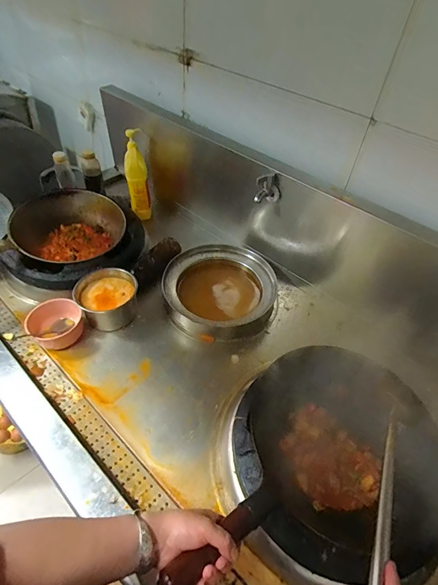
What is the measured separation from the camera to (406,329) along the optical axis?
87.9 centimetres

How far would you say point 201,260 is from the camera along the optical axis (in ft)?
3.335

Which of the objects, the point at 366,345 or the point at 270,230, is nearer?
the point at 366,345

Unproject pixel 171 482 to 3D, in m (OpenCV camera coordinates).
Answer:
(-0.090, 0.361, 0.651)

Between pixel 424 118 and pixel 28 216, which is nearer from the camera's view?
pixel 424 118

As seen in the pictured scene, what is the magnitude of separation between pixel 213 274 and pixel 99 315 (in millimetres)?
332

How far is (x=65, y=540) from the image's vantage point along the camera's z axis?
1.163 ft

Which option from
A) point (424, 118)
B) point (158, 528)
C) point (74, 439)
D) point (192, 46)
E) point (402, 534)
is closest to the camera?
point (158, 528)

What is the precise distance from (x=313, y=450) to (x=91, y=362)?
20.96 inches

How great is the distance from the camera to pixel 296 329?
0.928m

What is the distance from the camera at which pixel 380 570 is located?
41.7 cm

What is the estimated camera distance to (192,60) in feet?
3.374

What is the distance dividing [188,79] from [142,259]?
0.584 metres

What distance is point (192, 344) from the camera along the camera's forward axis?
0.871 metres

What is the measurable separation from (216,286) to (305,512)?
0.587 m

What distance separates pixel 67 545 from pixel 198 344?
1.789ft

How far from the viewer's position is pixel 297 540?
1.756ft

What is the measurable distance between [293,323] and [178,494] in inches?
19.86

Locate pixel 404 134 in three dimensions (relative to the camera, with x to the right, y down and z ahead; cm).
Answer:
(46.0, -39.2, 85.1)

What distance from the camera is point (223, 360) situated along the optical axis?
0.840m

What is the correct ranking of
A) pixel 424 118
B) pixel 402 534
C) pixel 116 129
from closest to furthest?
1. pixel 402 534
2. pixel 424 118
3. pixel 116 129

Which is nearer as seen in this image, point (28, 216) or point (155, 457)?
point (155, 457)

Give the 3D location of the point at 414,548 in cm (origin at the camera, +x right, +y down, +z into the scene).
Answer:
(28.3, 37.1, 49.6)
